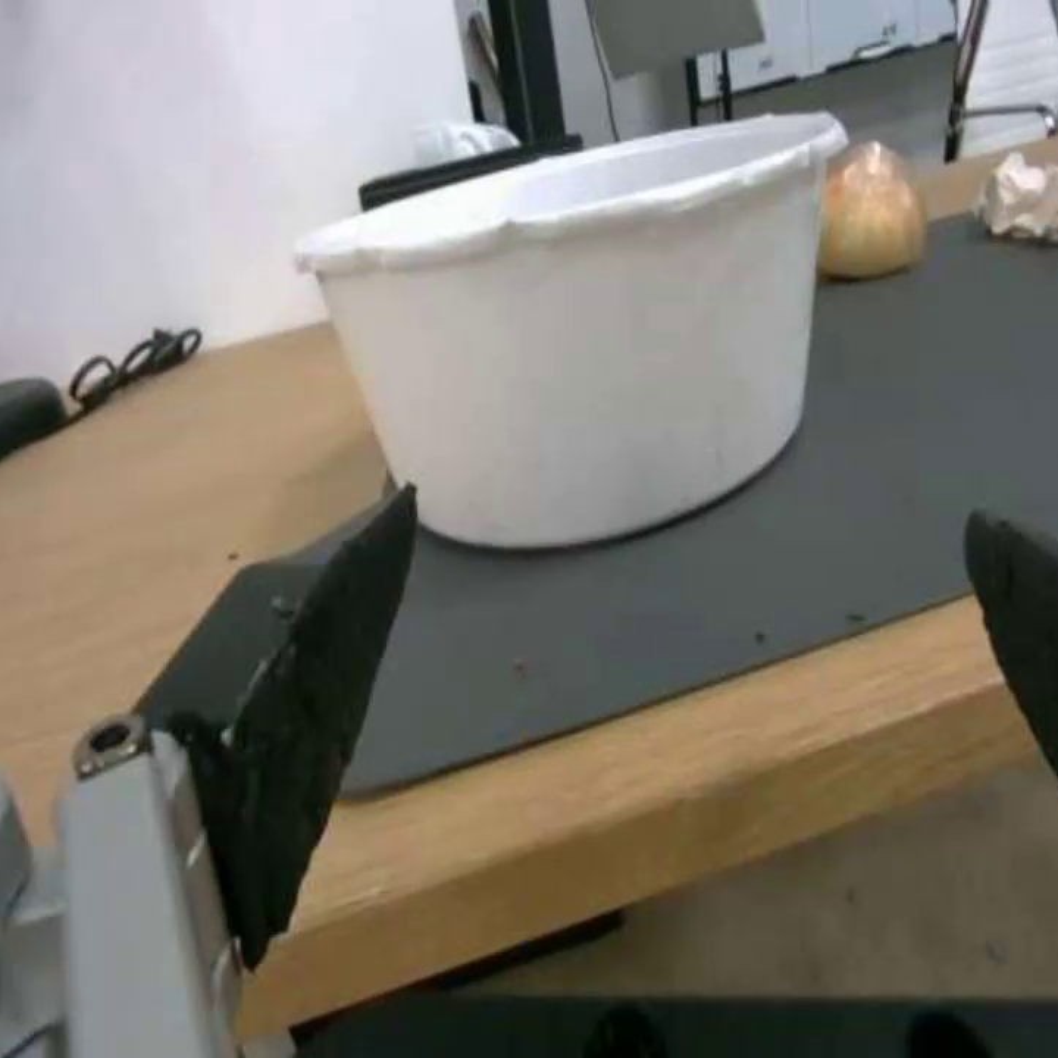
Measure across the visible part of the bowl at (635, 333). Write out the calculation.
True span ≈ 17.0 cm
Edge pixels: (368, 407), (814, 284)
Span in the image = √((814 - 368)² + (407 - 284)²) = 463 px
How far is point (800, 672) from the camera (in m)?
0.196
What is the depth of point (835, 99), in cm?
289.1
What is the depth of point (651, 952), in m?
1.095
